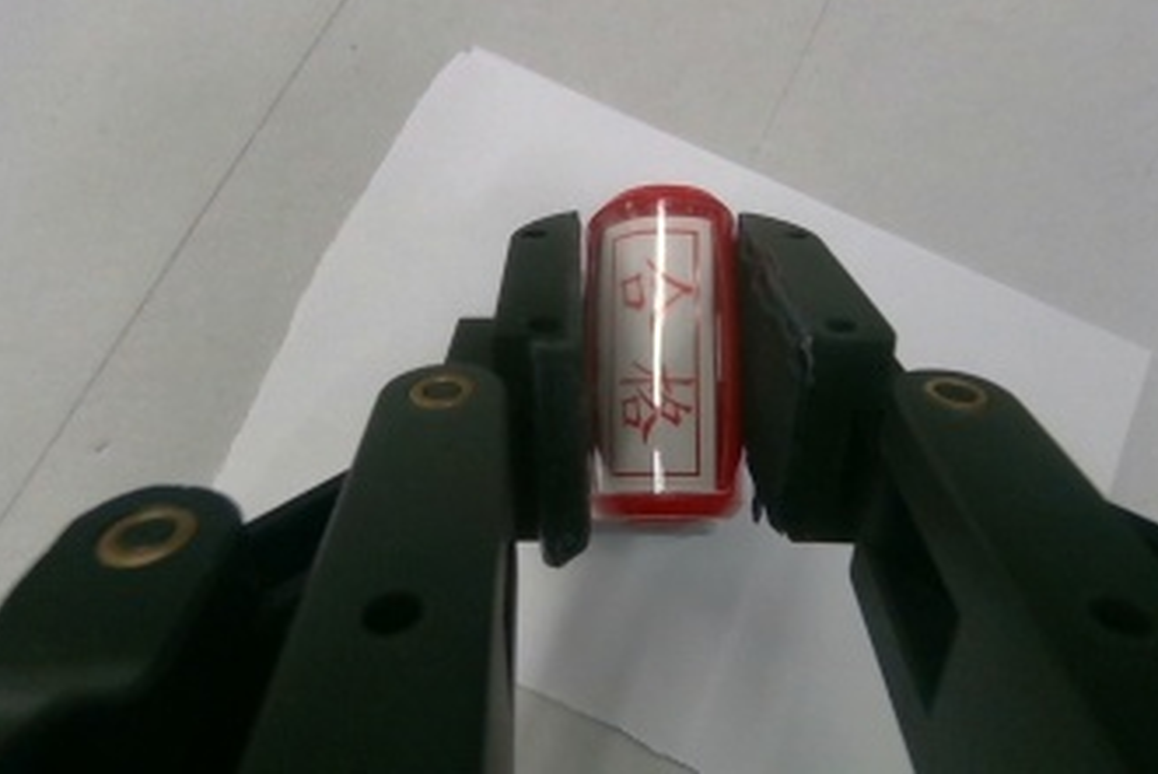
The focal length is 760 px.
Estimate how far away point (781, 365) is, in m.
0.090
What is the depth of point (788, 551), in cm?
13.3
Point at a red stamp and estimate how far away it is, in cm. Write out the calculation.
Pixel: (662, 362)
Edge pixels: (660, 186), (667, 519)
Size in the image = sqrt((667 - 660)^2 + (519 - 186)^2) = 333 px
Real size ≈ 4.7 cm
Distance from the camera = focal length * real size / size in the image = 760 * 4.7 / 333 = 10.7 cm
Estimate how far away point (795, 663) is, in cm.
12.9
